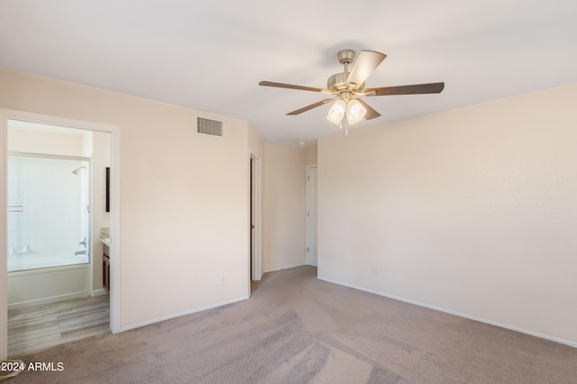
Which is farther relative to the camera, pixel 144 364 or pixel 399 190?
pixel 399 190

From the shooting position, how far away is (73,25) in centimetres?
168

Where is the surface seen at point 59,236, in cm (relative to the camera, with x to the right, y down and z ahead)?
(-336, 66, 402)

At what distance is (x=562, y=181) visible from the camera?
2.59m

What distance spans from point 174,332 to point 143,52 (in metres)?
2.55

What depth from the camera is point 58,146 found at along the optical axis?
432 cm

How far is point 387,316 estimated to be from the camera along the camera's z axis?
3.13 metres

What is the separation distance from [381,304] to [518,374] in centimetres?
150

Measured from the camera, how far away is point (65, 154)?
4363mm

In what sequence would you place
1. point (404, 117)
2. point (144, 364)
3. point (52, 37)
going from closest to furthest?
point (52, 37) → point (144, 364) → point (404, 117)

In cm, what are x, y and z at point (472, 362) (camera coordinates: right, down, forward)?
(153, 142, 227)

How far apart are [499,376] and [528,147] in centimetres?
213

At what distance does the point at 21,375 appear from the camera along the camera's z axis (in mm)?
2090

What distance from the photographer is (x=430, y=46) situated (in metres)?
1.88

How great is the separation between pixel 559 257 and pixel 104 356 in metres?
4.23

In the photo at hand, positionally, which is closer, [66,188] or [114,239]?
[114,239]

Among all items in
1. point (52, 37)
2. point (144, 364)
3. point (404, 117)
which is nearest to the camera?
point (52, 37)

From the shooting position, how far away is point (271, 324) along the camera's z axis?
291 centimetres

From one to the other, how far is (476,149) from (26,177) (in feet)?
19.2

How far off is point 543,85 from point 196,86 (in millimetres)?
3247

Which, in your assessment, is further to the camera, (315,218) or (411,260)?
(315,218)

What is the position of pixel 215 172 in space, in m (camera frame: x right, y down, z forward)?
(-0.91, -0.24, 3.44)

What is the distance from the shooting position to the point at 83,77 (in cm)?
241
